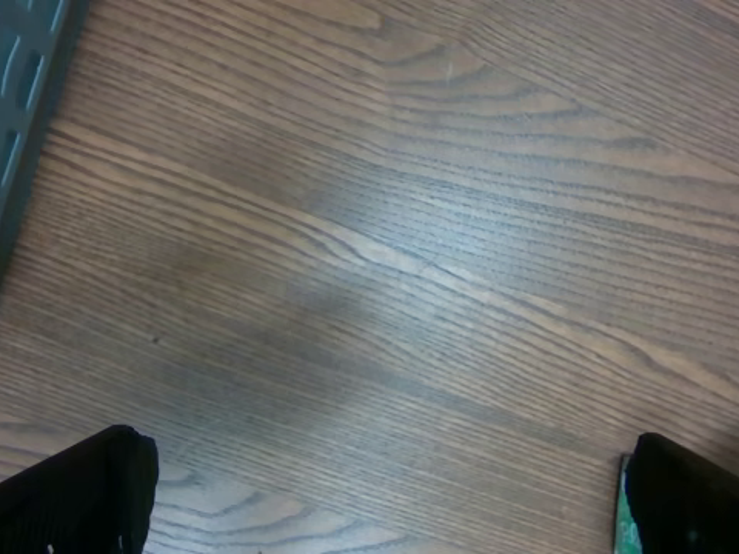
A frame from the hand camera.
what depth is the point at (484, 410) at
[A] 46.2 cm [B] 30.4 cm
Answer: [B] 30.4 cm
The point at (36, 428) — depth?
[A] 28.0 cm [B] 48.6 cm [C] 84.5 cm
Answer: [A] 28.0 cm
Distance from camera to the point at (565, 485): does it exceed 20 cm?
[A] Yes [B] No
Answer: [A] Yes
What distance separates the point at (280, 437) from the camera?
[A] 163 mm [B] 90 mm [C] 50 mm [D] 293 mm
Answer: [D] 293 mm
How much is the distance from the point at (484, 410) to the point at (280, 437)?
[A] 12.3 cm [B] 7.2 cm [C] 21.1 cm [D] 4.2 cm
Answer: [A] 12.3 cm
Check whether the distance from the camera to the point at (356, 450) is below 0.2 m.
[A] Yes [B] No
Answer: [B] No
